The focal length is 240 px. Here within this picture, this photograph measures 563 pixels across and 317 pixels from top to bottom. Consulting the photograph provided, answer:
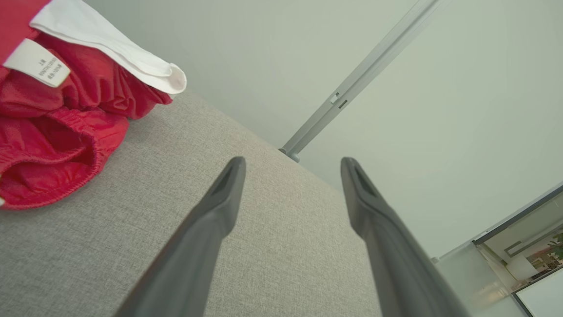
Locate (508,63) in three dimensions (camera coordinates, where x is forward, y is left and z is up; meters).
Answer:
(0.692, -0.704, 0.294)

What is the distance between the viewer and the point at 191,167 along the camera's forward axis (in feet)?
0.943

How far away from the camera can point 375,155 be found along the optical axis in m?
0.876

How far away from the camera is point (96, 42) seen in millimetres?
184

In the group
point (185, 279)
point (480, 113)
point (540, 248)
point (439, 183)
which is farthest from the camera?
point (540, 248)

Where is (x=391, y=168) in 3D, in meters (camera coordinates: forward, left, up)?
(0.908, -0.423, -0.040)

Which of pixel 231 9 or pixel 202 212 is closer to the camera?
pixel 202 212

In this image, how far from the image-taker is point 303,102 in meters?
0.757

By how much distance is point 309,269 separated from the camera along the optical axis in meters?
0.301

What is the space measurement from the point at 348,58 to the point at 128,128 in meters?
0.616

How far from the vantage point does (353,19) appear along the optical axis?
2.065 ft

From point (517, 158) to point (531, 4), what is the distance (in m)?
0.561

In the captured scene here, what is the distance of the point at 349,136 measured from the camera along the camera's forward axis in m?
0.835

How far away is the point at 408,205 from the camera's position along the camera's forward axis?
1013 mm

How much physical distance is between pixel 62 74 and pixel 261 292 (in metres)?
0.246

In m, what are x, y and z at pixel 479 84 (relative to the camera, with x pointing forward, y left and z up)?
(0.729, -0.637, 0.238)

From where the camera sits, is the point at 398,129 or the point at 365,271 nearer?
the point at 365,271

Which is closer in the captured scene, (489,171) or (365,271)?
(365,271)

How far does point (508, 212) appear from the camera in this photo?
40.04 inches

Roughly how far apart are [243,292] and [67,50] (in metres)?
0.249

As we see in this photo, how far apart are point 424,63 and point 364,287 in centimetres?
67.0

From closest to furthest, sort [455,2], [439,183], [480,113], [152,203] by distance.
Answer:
[152,203]
[455,2]
[480,113]
[439,183]

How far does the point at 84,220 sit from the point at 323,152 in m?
0.757
